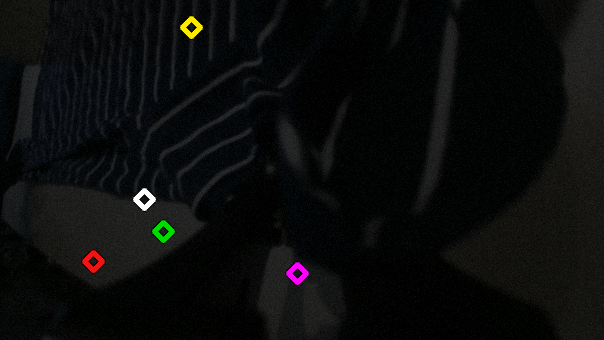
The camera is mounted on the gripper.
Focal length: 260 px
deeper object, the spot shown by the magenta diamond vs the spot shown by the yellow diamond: the spot shown by the yellow diamond
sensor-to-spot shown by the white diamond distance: 232 millimetres
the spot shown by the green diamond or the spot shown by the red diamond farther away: the spot shown by the red diamond
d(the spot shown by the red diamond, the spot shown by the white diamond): 147 millimetres
